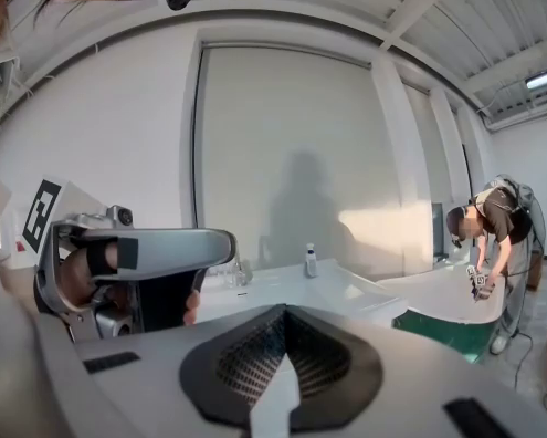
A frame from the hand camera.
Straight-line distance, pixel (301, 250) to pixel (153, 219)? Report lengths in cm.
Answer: My estimate is 83.4cm.
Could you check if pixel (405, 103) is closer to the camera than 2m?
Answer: Yes
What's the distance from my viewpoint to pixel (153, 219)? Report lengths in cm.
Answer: The depth is 76.2cm.
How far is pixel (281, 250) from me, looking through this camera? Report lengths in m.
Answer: I'd say 0.981m.
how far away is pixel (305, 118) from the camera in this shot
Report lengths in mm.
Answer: About 1053mm from the camera.
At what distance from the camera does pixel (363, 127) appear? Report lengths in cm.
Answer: Maybe 112.1cm.
